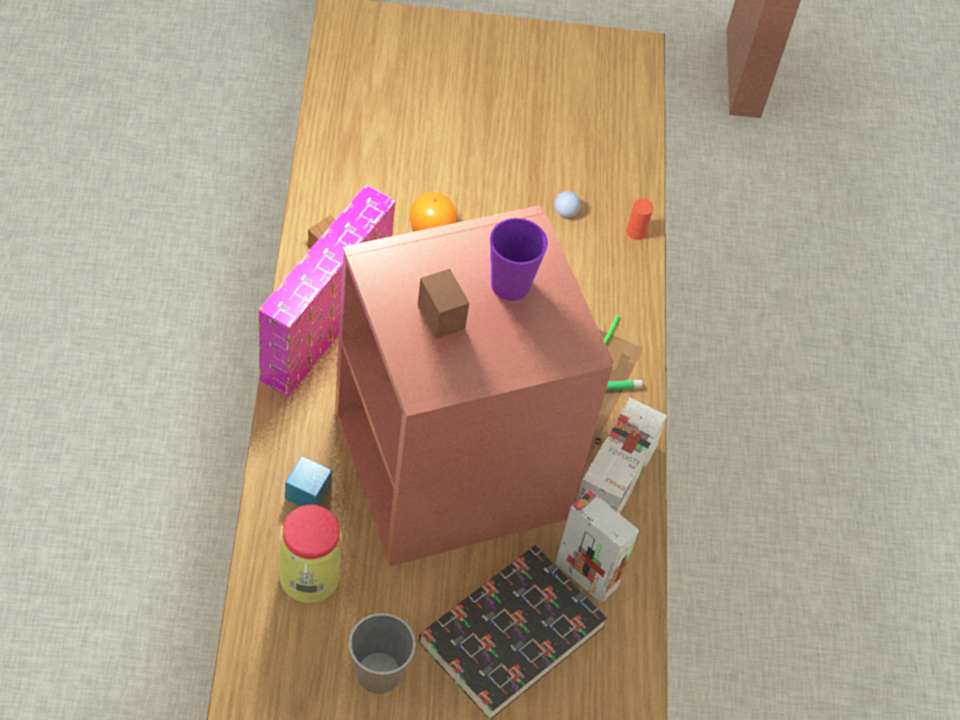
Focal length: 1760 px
Now determine: the block at (443, 303) or the ball at (567, 204), which is farther from the camera?
the ball
Now determine: the point at (489, 664) or the point at (565, 237), which is farther from the camera?
the point at (565, 237)
Now determine: the point at (830, 623) or the cylinder at (640, 219), which is farther from the camera?
the point at (830, 623)
Now determine: the point at (331, 670) or the point at (433, 220), which is farther from the camera?
the point at (433, 220)
Now determine: the box at (316, 294) or the point at (667, 98), which is farther from the camera?
the point at (667, 98)
the point at (49, 63) further than 3 metres from cam
Reply YES or NO.
YES
